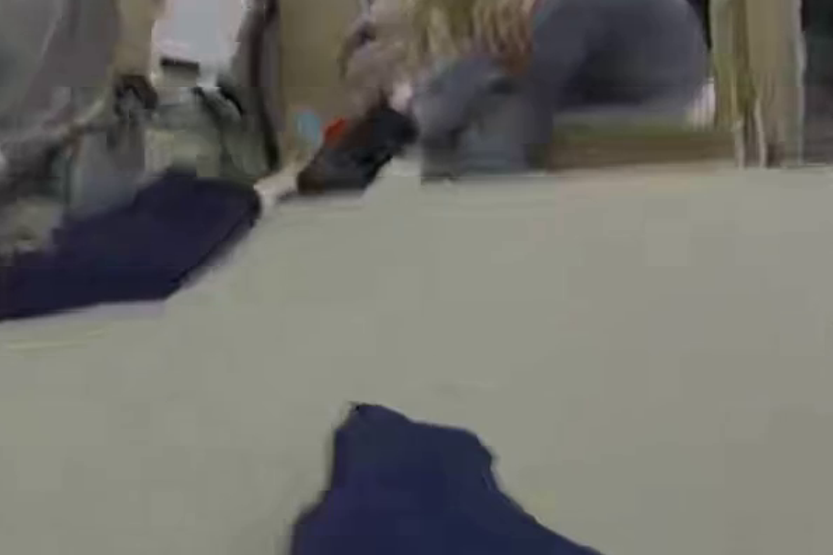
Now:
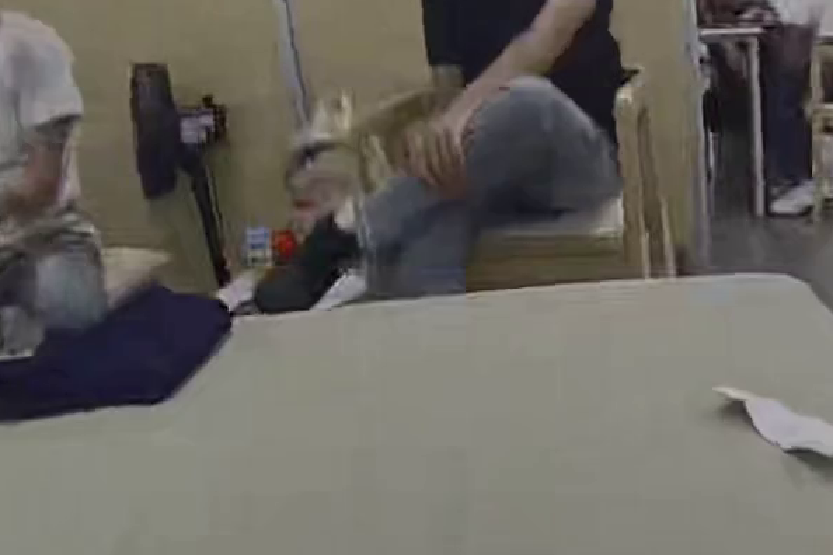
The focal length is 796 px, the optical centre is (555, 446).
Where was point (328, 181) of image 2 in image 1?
[386, 63]
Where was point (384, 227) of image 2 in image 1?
[444, 109]
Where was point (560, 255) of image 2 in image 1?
[644, 143]
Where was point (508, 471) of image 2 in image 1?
[579, 395]
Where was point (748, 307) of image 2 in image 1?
out of view
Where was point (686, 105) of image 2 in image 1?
out of view
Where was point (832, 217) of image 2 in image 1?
out of view
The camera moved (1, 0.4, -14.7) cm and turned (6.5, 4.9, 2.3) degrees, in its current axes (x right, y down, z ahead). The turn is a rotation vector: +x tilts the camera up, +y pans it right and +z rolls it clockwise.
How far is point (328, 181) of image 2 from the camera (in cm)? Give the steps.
Same point in image 1: (386, 63)
Lens distortion: too large to triangulate
Depth ≈ 176.8 cm
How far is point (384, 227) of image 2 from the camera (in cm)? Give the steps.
Same point in image 1: (444, 109)
Lens distortion: too large to triangulate
Depth ≈ 125.7 cm
